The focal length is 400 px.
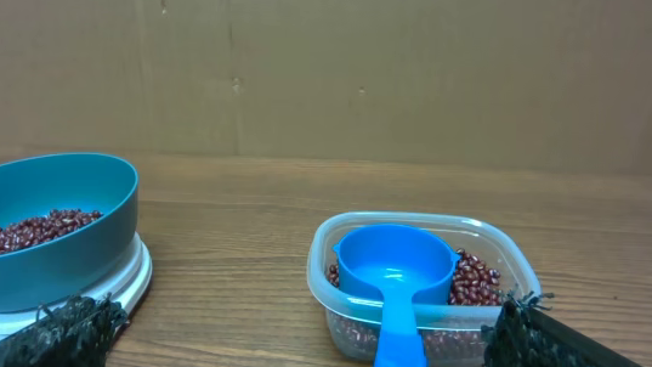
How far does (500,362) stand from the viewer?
100 mm

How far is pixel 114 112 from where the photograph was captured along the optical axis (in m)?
0.629

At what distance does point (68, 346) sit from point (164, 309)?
29.0cm

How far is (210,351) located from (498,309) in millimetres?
212

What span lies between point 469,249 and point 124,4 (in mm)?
568

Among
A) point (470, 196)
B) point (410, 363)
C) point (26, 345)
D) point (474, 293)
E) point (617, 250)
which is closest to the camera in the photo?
point (26, 345)

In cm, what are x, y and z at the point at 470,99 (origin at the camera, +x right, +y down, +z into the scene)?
(21.1, -12.4, 58.5)

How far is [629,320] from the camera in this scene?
0.350m

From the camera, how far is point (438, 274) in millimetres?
314

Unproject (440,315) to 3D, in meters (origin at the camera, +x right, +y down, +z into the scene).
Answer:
(0.072, 0.083, 0.253)

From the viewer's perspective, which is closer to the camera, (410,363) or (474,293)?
(410,363)

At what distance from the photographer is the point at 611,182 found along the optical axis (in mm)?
590

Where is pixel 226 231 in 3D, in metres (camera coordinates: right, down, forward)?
(-0.115, 0.055, 0.449)

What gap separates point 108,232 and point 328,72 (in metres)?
0.394

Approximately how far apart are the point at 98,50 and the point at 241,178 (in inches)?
11.91

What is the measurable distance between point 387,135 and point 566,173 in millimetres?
277

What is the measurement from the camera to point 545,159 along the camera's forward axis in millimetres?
620

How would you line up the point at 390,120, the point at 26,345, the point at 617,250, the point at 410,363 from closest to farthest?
the point at 26,345 → the point at 410,363 → the point at 617,250 → the point at 390,120

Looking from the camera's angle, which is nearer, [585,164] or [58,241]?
[58,241]

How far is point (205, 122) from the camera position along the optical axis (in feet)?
2.056

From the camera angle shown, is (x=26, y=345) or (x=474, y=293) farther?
(x=474, y=293)

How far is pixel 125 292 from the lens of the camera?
0.322 m

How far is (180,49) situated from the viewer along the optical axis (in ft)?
1.899
